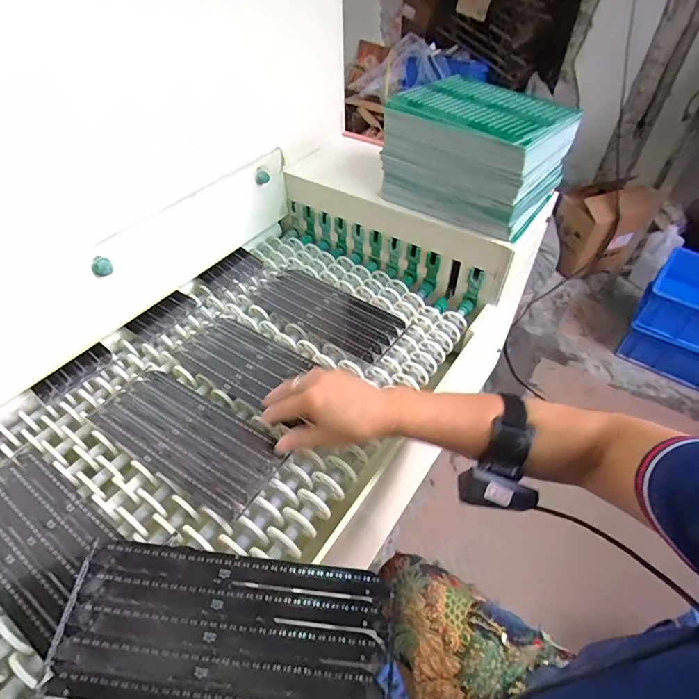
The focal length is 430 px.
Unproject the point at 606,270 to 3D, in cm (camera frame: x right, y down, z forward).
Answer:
(116.4, -35.8, 196.4)

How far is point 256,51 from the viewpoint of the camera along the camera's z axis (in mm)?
716

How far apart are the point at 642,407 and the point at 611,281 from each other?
0.628 metres

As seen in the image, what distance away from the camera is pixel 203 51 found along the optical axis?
67.4cm

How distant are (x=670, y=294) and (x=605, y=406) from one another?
0.464m

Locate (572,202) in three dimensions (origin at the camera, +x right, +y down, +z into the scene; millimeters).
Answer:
(906, -596, 1757)

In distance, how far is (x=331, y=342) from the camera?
599 millimetres

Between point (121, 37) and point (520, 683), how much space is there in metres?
0.975

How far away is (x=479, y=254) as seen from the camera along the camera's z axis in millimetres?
625

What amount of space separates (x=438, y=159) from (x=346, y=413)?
370mm

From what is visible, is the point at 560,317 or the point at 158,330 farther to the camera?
the point at 560,317

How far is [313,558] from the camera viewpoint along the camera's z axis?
43.7 centimetres

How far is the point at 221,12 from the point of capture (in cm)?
66.7

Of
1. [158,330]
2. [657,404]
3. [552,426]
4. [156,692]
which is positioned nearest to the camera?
[156,692]

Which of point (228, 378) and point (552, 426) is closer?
point (552, 426)

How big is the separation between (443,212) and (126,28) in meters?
0.520

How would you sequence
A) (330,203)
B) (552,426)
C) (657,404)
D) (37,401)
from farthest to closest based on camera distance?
1. (657,404)
2. (330,203)
3. (37,401)
4. (552,426)

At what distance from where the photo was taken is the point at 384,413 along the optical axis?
415 millimetres

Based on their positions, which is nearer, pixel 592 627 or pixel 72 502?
pixel 72 502

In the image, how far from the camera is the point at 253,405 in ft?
1.723

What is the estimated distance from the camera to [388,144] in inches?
24.16

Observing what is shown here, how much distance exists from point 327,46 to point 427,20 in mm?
1893

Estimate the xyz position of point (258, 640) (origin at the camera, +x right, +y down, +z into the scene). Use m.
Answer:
(-0.064, 0.203, 0.303)
